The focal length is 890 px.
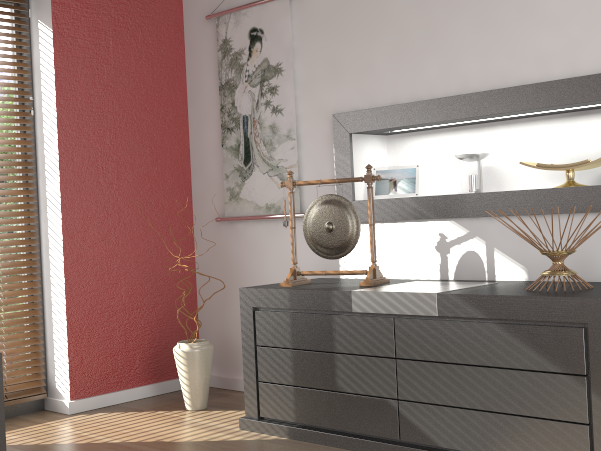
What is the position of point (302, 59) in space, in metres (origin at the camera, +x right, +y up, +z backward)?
(0.01, 0.81, -4.29)

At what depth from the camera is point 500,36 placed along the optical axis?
138 inches

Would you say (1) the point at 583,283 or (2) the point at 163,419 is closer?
(1) the point at 583,283

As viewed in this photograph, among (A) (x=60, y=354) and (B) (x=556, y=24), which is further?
(A) (x=60, y=354)

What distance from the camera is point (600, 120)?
11.4 ft

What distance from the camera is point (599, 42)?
3.21 m

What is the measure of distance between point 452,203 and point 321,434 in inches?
42.6

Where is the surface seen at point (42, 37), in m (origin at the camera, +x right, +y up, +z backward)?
(-1.27, 0.93, -4.44)

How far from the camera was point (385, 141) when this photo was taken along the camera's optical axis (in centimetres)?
426

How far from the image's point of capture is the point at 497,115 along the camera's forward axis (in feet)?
11.7

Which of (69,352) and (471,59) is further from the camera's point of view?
(69,352)

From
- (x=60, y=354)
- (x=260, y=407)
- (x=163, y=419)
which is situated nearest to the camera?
(x=260, y=407)

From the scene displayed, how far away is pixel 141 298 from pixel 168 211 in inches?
19.3

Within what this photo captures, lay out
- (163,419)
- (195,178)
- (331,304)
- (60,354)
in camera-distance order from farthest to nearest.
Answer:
1. (195,178)
2. (60,354)
3. (163,419)
4. (331,304)

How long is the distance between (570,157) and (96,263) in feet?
7.76

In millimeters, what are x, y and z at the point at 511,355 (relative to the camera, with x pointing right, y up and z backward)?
(693, -427, -2887)

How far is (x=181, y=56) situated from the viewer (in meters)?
4.91

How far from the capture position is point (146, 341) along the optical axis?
15.4 ft

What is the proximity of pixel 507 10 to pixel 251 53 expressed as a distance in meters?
1.50

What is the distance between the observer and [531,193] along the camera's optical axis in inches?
134

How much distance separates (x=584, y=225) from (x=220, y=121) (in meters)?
2.16

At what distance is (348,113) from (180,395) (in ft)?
5.73

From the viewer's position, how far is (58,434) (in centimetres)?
396
